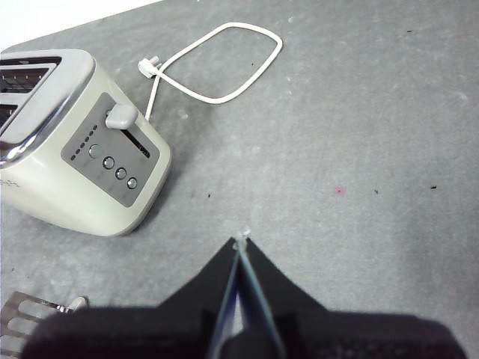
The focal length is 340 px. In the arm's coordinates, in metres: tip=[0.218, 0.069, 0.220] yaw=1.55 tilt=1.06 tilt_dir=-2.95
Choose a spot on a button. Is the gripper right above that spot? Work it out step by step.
Button: pixel (108, 162)
Going straight down, the gripper lands at: (326, 348)
Offset right in the picture ≈ -0.188 m
Offset up in the picture ≈ 0.168 m
Picture right, in the arm's axes = (cos(yaw), sin(yaw)) = (cos(1.55), sin(1.55)) = (0.021, 1.000)
Picture up, in the arm's axes = (-sin(yaw), cos(yaw)) = (-1.000, 0.021)
Move = offset right × picture right + offset up × picture up = -0.188 × (0.021, 1.000) + 0.168 × (-1.000, 0.021) = (-0.172, -0.184) m
Goal = tip + move = (0.218, 0.069) + (-0.172, -0.184) = (0.046, -0.115) m
Length of the move = √((-0.172)² + (-0.184)²) = 0.252 m
Lined up (within 0.02 m)? 0.252 ≥ 0.02, so no
